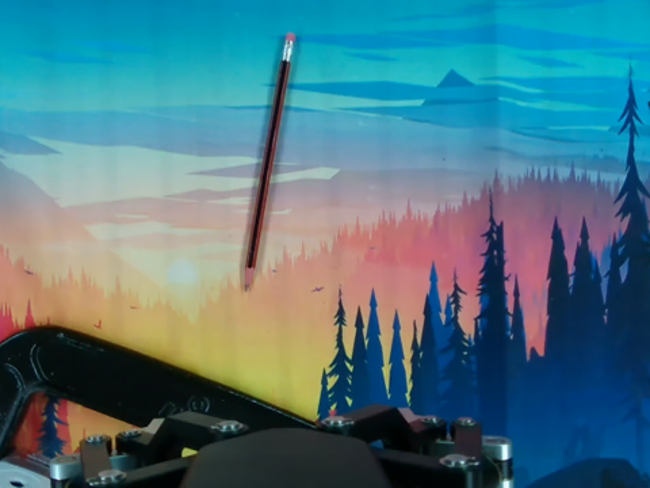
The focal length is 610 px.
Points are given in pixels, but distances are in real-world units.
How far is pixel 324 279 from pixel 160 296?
0.120m

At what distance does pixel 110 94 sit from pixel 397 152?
21.2 centimetres

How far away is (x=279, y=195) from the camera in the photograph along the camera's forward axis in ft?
1.459

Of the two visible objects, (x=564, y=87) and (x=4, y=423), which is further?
(x=564, y=87)

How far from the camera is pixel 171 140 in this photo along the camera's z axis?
1.437 feet

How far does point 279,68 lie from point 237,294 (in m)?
0.167

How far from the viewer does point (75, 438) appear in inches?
17.08

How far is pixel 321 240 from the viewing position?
1.467ft

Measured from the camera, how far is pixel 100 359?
0.423 meters

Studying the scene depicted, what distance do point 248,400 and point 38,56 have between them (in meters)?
0.289

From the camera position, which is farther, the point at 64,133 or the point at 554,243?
the point at 554,243

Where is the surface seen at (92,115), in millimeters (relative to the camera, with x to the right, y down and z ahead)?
(-167, -92, 433)

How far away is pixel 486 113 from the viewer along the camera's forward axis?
17.91 inches

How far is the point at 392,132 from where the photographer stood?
1.477 ft

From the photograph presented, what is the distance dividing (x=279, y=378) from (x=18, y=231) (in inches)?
8.53

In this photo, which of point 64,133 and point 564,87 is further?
point 564,87

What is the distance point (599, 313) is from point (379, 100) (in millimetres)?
224

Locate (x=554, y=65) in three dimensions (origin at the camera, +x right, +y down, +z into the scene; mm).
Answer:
(166, -129, 459)

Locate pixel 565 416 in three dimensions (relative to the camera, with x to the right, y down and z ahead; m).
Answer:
(0.176, 0.127, 0.461)

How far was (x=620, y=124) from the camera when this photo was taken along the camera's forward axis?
1.519ft

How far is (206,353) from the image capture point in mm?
442
